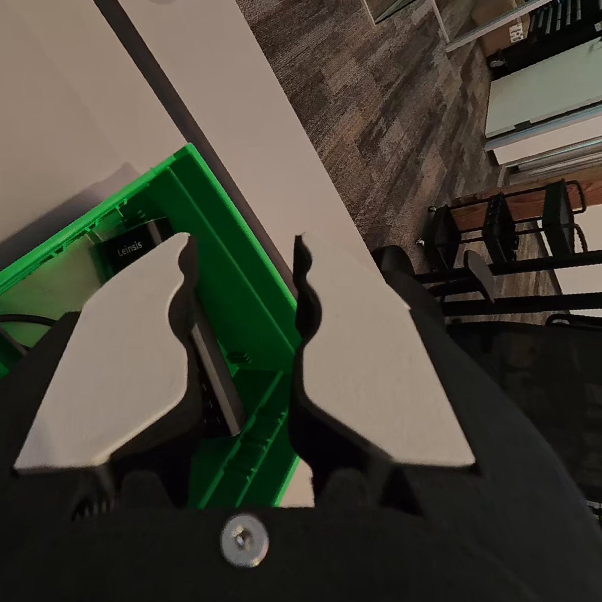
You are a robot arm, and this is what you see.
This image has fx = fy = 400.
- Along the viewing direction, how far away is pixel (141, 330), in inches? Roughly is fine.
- 3 in or so.
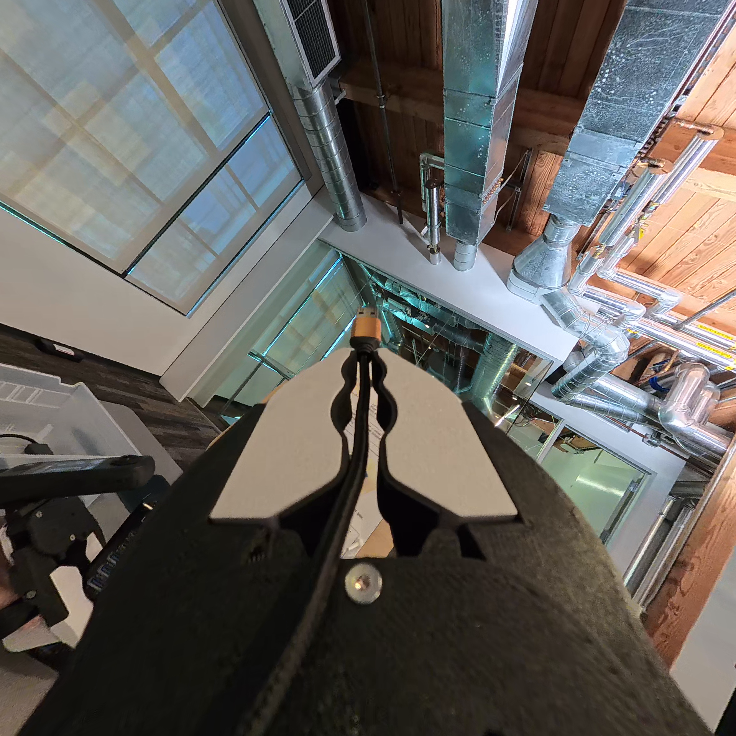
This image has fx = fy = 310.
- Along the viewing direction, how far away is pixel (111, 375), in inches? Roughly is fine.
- 108 in or so.
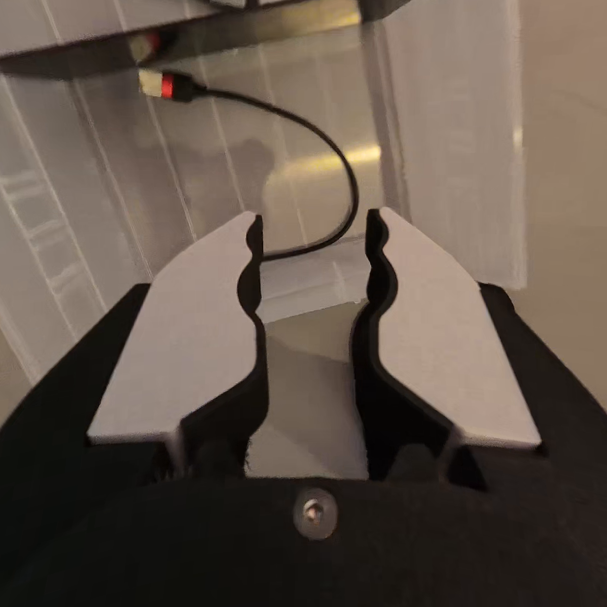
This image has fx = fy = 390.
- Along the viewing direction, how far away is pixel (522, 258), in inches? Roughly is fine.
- 7 in or so.
